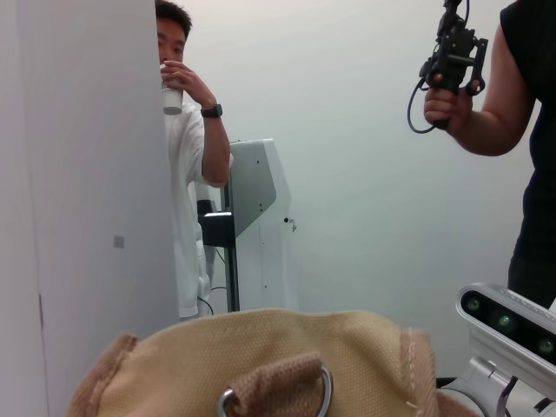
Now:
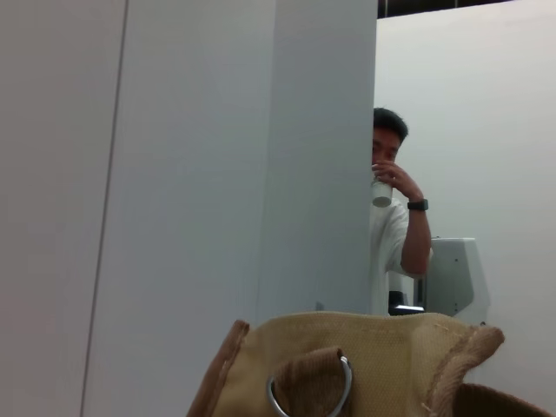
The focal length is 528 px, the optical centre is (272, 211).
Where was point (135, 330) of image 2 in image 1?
out of view
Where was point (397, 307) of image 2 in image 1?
[206, 215]
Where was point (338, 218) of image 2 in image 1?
[128, 137]
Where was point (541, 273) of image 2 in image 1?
[331, 163]
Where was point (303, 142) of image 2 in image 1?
[68, 46]
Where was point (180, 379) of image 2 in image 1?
out of view
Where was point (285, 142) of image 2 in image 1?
[43, 48]
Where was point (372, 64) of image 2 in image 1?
out of view
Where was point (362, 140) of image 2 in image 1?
[145, 41]
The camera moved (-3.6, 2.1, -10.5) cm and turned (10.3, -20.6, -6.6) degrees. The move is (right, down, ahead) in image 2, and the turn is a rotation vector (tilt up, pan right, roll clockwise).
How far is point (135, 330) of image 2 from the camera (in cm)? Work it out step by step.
In image 1: out of view, so can't triangulate
Estimated depth ≈ 65.5 cm
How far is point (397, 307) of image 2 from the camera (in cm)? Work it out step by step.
In image 1: (206, 215)
Lens distortion: small
Corrected for the turn = (206, 215) rotated by (-10.3, 20.6, 6.6) degrees = (393, 316)
Disparity in y = 316 - 307 = 9 px, too small to triangulate
Estimated depth ≈ 214.2 cm
